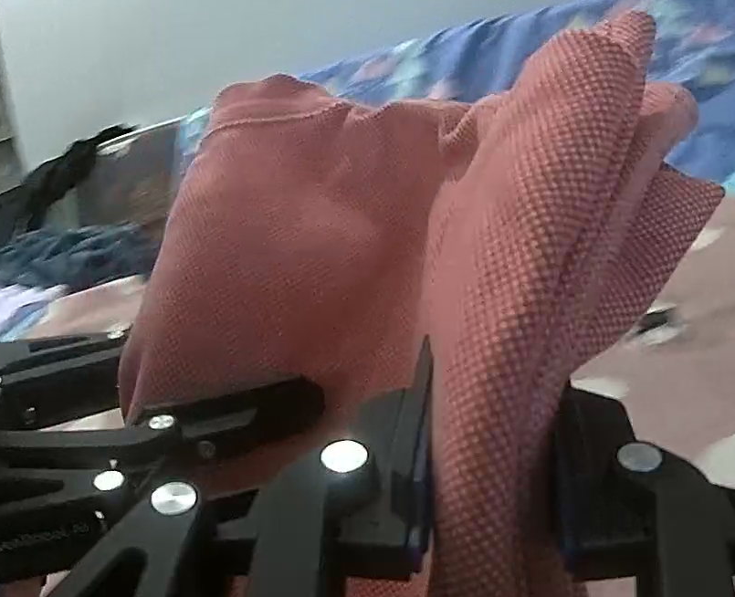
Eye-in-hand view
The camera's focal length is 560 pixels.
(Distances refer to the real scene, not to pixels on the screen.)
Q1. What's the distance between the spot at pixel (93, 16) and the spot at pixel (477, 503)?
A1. 78.5 inches.

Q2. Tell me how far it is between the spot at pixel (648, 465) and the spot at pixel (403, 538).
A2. 1.5 inches.

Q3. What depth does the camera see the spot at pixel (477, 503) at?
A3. 3.4 inches.

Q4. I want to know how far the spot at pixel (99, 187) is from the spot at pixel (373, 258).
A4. 62.3 inches.

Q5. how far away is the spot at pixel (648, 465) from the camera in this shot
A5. 3.0 inches.

